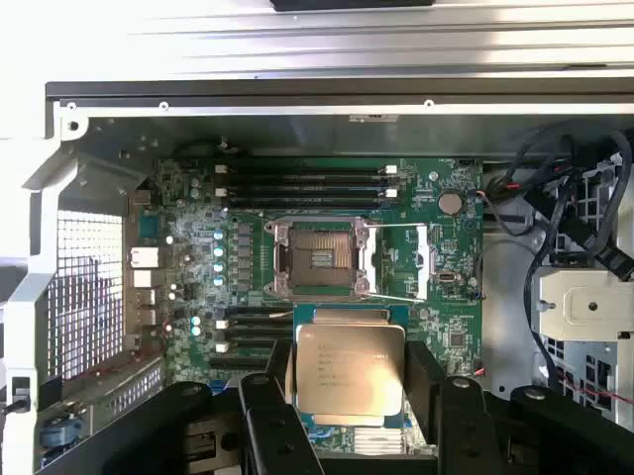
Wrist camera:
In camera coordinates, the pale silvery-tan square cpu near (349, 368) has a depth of 5.5 inches.
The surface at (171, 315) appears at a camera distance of 13.9 inches.
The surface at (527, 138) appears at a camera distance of 10.9 inches.
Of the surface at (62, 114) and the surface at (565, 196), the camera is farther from the surface at (565, 196).
